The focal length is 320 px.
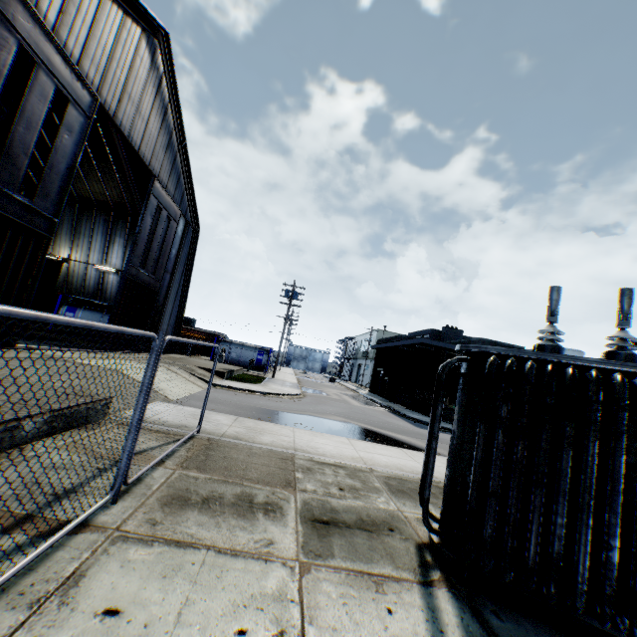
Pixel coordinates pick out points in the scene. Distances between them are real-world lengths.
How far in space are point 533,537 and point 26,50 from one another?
55.5 feet

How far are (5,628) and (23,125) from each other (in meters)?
13.8

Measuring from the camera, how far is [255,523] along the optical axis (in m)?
4.25

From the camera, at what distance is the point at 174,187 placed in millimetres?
21844

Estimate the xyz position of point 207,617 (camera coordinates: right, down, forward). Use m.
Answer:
(-0.92, 2.48, 2.64)

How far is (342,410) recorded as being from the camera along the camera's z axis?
19297 mm

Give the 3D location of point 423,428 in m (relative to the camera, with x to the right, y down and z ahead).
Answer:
(6.21, 6.50, 18.83)

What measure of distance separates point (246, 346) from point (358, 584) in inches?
1437

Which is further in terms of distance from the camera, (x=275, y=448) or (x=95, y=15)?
(x=95, y=15)

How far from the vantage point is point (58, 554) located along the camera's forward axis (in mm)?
2980

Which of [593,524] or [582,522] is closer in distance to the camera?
[582,522]

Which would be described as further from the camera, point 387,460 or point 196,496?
point 387,460

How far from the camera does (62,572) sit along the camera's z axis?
2.79 meters

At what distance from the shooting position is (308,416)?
14602 mm

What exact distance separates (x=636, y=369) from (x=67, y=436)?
864cm

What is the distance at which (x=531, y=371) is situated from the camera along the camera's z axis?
3.79 m

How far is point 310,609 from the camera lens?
2.96 m

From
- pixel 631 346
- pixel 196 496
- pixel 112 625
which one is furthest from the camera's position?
pixel 196 496

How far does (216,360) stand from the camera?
784cm

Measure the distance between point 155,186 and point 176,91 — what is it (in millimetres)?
5719

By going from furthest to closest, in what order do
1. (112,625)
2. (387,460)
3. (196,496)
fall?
(387,460) > (196,496) > (112,625)

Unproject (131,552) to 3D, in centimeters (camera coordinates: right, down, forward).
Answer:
(-188, 236, 321)

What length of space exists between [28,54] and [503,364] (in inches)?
655
